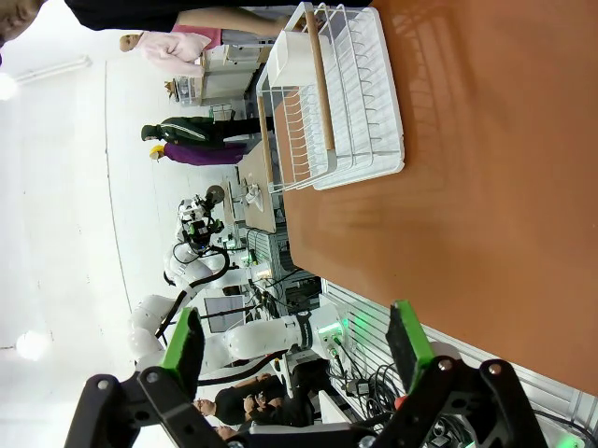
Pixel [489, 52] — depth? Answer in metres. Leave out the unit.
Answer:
0.324
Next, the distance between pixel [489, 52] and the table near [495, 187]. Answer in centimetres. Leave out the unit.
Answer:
16.7
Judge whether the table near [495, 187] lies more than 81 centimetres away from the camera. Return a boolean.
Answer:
False
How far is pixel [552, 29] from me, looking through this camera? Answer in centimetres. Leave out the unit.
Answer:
23.0
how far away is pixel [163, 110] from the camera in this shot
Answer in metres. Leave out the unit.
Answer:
4.598
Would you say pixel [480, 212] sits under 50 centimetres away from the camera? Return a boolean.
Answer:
True
